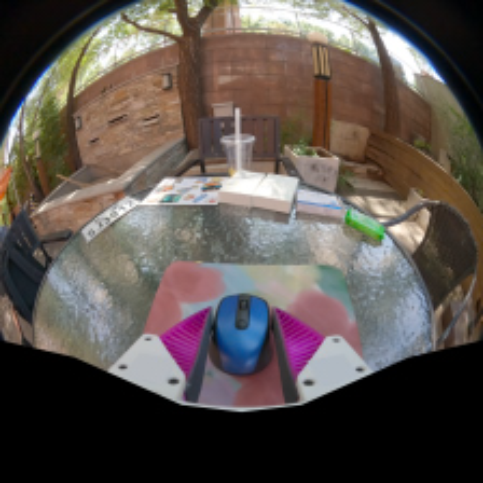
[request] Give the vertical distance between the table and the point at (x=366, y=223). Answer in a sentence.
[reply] Relative to the table, the height of the point at (x=366, y=223) is 0.6 inches.
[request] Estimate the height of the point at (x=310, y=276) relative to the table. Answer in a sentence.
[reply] The point at (x=310, y=276) is 0.0 inches above the table.
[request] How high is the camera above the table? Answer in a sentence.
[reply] The lens's height over the table is 8.0 inches.
